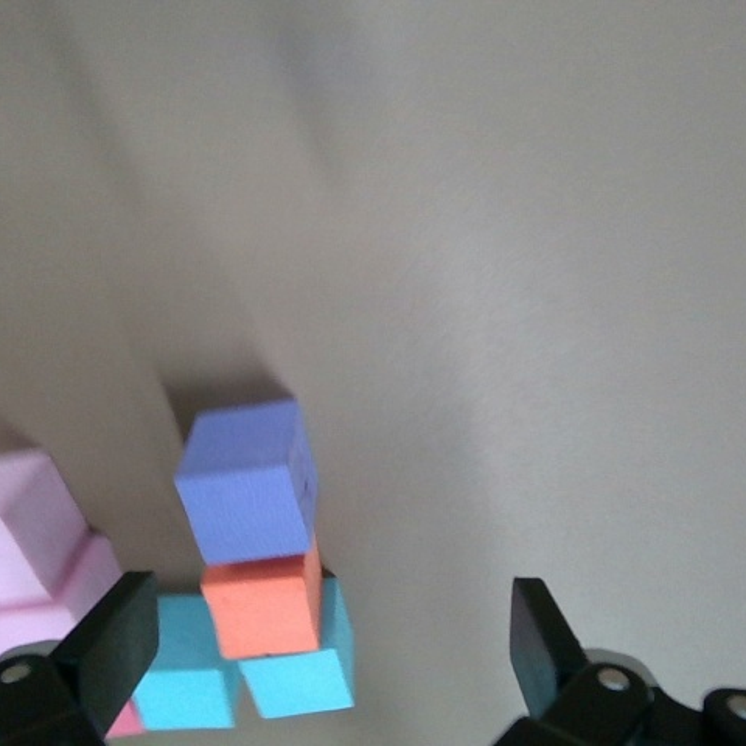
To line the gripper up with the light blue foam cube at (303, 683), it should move 0.035 meters to the left and 0.153 meters down.
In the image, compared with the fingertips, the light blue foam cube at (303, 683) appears lower.
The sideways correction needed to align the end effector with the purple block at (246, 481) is 0.053 meters to the left.
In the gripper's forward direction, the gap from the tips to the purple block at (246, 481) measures 0.138 meters.
